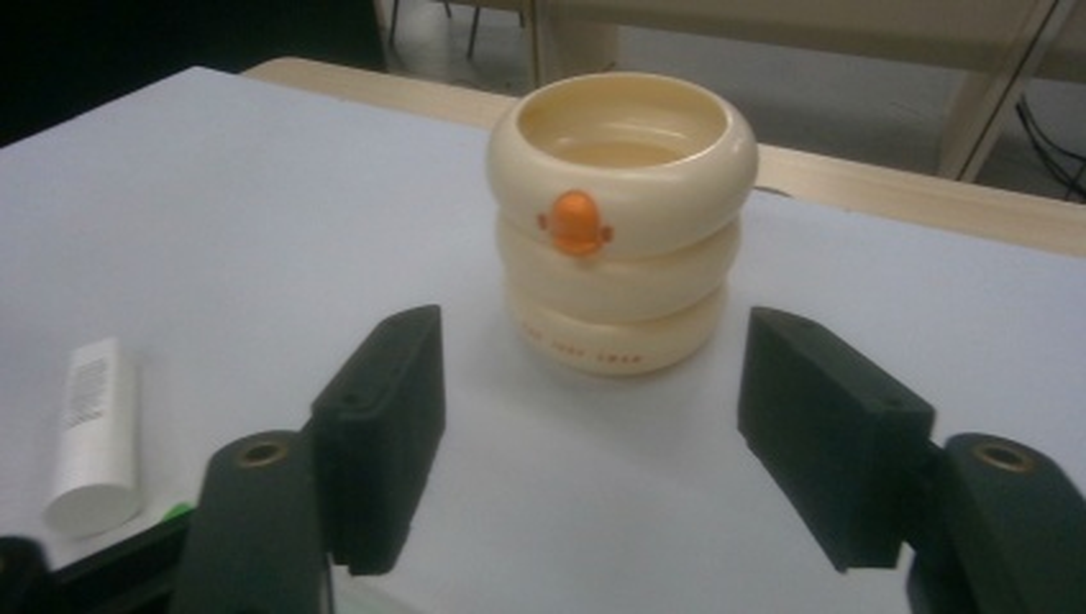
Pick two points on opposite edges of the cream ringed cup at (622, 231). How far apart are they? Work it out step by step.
True size ≈ 12.9 cm
Edges: (622, 72), (622, 374)
Size in pixels = 374 − 72 = 302 px
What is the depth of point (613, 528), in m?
0.20
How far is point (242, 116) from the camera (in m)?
0.46
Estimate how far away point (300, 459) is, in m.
0.07
